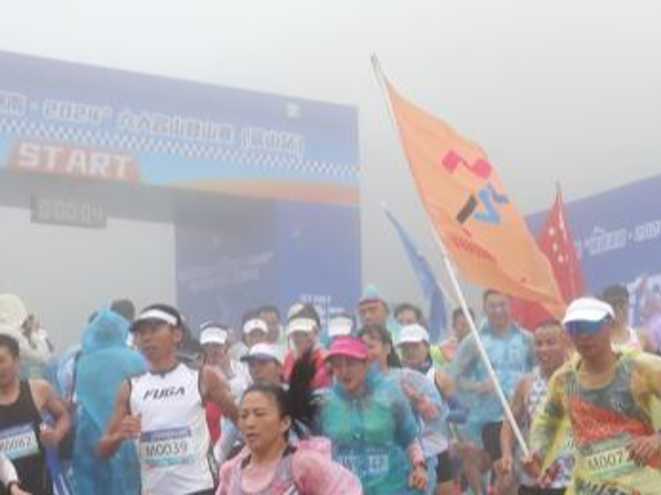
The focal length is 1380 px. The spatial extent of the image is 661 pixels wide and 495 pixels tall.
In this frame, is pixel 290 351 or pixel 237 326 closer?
pixel 290 351

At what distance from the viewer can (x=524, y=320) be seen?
41.6 feet

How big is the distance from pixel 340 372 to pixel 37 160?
1830 cm

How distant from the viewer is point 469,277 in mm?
8927

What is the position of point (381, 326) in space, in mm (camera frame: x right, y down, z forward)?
(401, 615, 10663)

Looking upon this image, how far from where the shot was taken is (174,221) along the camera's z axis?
30.5 metres

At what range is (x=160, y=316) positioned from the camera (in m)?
7.49

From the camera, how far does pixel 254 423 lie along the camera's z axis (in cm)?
531

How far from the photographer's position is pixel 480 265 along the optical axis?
8963mm

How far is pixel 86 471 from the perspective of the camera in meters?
10.4

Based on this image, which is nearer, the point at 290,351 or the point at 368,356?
the point at 368,356

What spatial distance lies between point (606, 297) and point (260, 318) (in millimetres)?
4941

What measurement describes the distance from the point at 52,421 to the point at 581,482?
15.1 ft

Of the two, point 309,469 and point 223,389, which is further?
point 223,389

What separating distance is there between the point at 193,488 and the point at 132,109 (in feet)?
66.4

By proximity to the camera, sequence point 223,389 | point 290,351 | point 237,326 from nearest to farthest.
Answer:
1. point 223,389
2. point 290,351
3. point 237,326

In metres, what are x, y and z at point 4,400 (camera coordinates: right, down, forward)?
(-1.96, 0.93, 8.42)

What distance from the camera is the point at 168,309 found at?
24.8 feet

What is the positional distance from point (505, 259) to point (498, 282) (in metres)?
0.23

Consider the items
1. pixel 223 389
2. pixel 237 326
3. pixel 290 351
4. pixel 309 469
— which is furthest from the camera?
pixel 237 326

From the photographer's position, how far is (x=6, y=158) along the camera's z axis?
81.5 feet

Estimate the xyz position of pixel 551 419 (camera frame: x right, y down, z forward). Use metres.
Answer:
(1.09, 0.85, 6.74)

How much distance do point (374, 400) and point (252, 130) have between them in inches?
833
